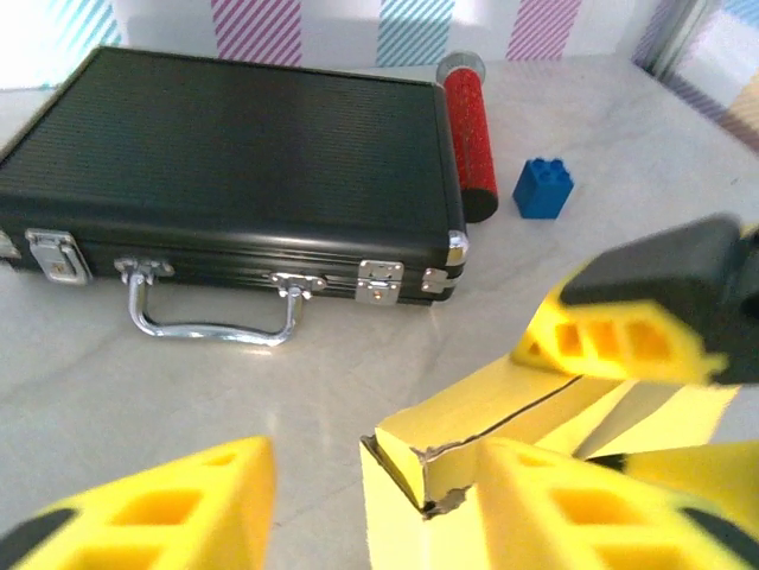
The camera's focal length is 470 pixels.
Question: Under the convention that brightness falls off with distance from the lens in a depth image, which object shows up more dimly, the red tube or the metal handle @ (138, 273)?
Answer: the red tube

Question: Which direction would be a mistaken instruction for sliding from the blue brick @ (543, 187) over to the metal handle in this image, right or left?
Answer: right

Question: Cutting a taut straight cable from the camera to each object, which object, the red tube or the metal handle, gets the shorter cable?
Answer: the metal handle

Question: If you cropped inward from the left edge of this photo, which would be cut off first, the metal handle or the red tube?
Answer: the metal handle

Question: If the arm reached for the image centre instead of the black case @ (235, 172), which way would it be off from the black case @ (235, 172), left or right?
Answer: right

